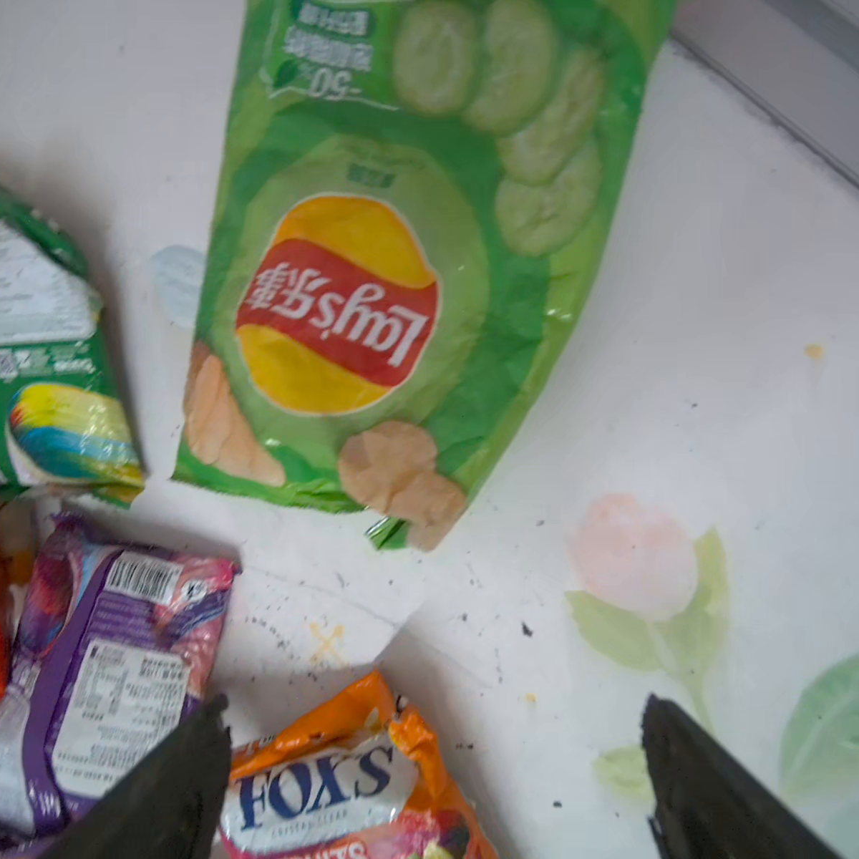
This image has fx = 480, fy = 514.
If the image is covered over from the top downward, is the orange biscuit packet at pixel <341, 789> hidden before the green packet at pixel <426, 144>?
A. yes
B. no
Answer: B
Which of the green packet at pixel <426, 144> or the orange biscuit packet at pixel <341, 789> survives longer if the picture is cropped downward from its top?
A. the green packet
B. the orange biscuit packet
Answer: B
